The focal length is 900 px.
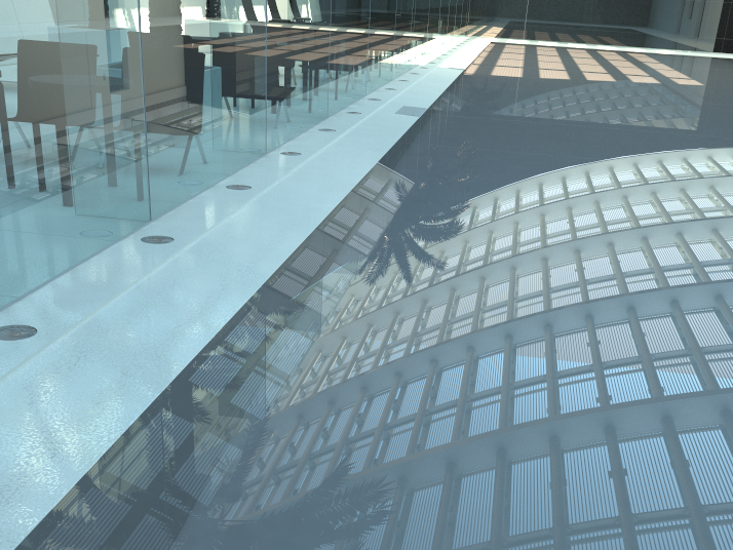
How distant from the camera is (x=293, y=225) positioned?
6.24 metres

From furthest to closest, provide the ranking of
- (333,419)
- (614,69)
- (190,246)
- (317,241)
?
(614,69) > (317,241) > (190,246) > (333,419)

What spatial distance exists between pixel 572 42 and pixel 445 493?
116 feet

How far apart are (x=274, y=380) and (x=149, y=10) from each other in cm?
300

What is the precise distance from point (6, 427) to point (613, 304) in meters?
3.23

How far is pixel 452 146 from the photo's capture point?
1012cm

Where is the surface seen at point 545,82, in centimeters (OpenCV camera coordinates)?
(359, -378, 1890)

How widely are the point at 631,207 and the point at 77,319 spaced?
4.90 meters

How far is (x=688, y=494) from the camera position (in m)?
2.95

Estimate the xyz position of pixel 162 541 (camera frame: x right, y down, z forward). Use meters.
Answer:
(-0.59, 0.77, 2.51)

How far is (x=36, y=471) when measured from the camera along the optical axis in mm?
2851

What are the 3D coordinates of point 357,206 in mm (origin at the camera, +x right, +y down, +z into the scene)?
(-65, -499, 6955)

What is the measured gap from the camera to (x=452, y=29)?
29156mm

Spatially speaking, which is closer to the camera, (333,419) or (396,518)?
(396,518)

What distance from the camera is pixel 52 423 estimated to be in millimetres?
3179

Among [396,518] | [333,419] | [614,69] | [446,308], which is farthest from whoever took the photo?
[614,69]

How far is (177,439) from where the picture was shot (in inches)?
123

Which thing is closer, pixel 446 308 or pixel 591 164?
pixel 446 308

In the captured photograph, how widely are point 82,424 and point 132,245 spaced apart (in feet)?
7.64

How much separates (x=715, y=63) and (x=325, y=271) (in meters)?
28.0

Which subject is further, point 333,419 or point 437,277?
point 437,277

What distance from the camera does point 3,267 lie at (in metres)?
4.20

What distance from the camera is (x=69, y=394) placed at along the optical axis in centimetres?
342
